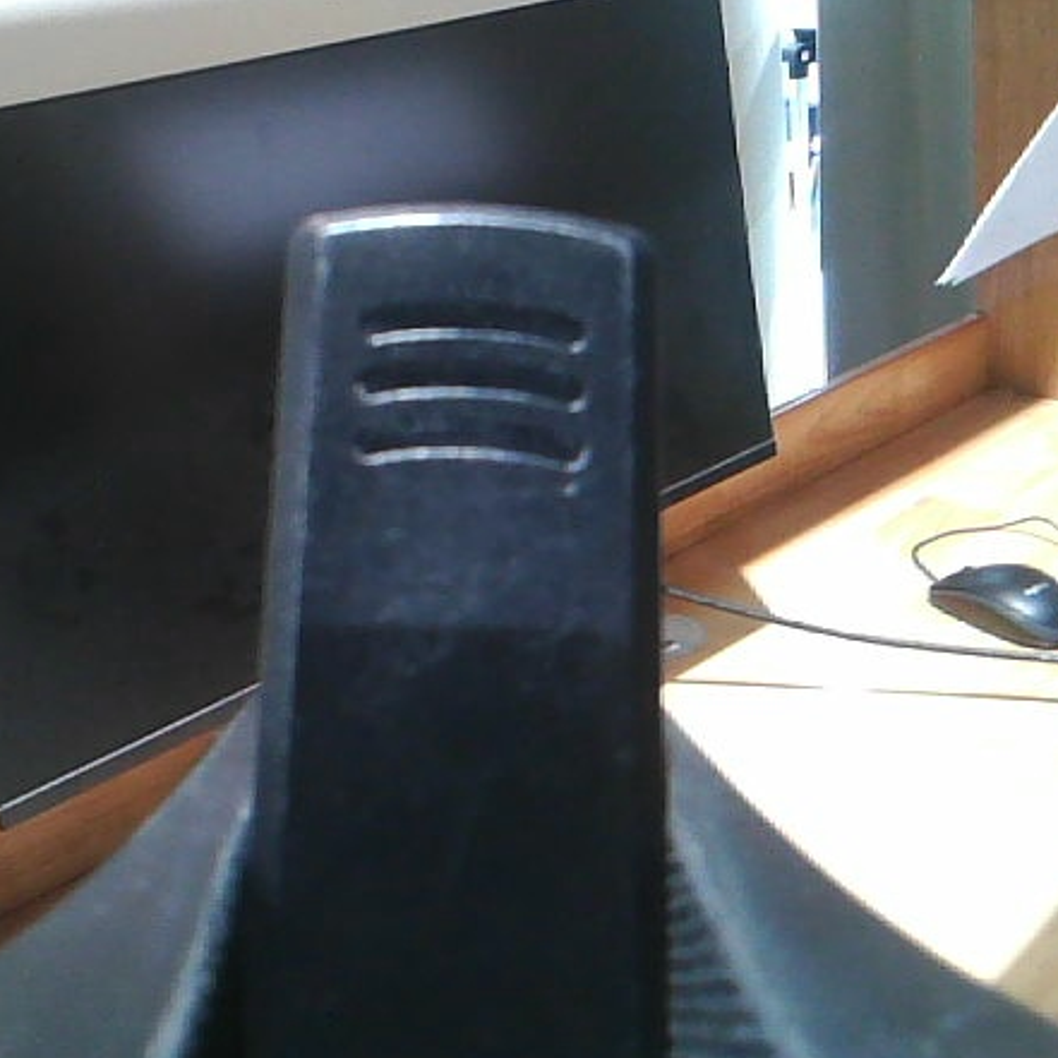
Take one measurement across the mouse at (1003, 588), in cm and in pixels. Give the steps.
Physical size ~ 5.2 cm
Edges: (993, 634), (1009, 564)
Apparent size = sqrt((1009 - 993)**2 + (634 - 564)**2) = 72 px
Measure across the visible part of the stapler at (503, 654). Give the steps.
Physical size ~ 3.1 cm
Edges: (262, 654), (656, 654)
Apparent size = 656 - 262 = 394 px
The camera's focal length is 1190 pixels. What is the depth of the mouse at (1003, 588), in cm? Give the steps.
Distance from the camera = focal length * physical size / apparent size = 1190 * 5.2 / 72 = 85.9 cm
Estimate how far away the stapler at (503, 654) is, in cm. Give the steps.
Distance from the camera = focal length * physical size / apparent size = 1190 * 3.1 / 394 = 9.4 cm
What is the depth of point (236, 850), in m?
0.086
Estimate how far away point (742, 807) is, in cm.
9.4
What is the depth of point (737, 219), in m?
0.798
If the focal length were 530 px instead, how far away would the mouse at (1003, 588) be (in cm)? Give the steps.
Distance from the camera = focal length * physical size / apparent size = 530 * 5.2 / 72 = 38.3 cm
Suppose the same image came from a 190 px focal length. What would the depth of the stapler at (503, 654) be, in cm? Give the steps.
Distance from the camera = focal length * physical size / apparent size = 190 * 3.1 / 394 = 1.5 cm
